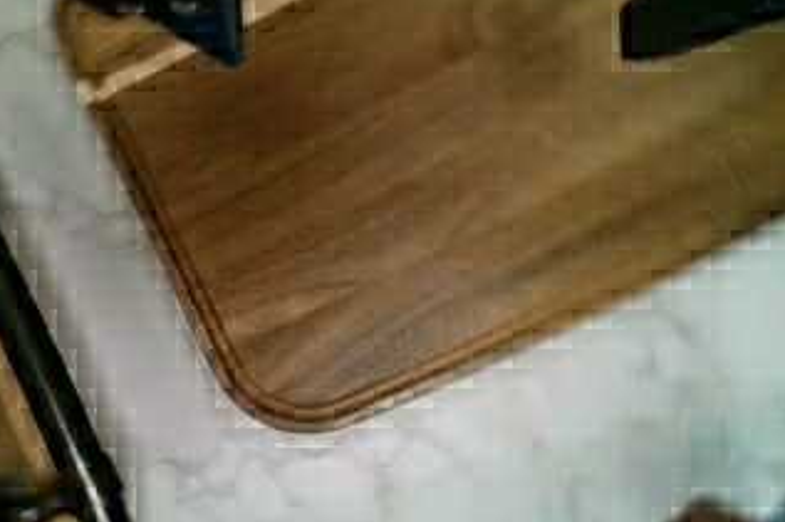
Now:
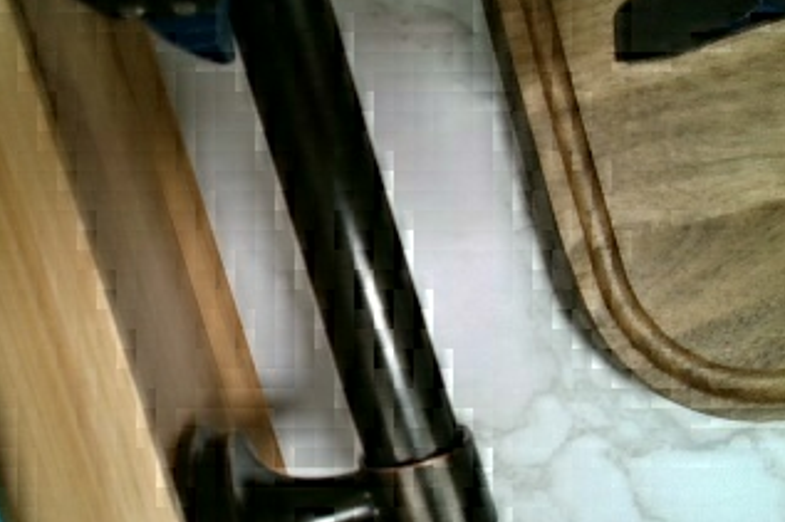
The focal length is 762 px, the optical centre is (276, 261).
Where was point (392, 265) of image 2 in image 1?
[57, 380]
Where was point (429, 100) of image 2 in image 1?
[133, 285]
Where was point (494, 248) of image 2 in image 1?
[181, 360]
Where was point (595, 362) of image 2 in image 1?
[247, 416]
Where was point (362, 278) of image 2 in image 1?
[42, 388]
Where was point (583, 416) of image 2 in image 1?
[247, 449]
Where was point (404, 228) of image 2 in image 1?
[131, 358]
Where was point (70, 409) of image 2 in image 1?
out of view
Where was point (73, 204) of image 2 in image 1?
out of view
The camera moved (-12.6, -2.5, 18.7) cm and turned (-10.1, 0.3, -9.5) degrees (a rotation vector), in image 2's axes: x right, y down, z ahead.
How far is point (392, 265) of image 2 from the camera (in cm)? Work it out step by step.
Match in image 1: (57, 380)
Lens distortion: small
Corrected for the turn = (57, 380) rotated by (10.1, -0.3, 9.5) degrees = (49, 208)
Parallax in x = 49 - 392 = -343 px
Pixels from centre = 49 - 276 = -227 px
Depth = (focal length * move right - pixels from centre * move ahead) / parallax = (762 * (-12.6) - (-227) * 18.7) / (-343) = (-9601.2 - (-4244.9)) / (-343) = -5356.3 / (-343) = 15.6 cm
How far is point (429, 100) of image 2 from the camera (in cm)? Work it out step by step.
Match in image 1: (133, 285)
Lens distortion: small
Corrected for the turn = (133, 285) rotated by (10.1, -0.3, 9.5) degrees = (136, 126)
Parallax in x = 136 - 429 = -293 px
Pixels from centre = 136 - 276 = -140 px
Depth = (focal length * move right - pixels from centre * move ahead) / parallax = (762 * (-12.6) - (-140) * 18.7) / (-293) = (-9601.2 - (-2618)) / (-293) = -6983.2 / (-293) = 23.8 cm
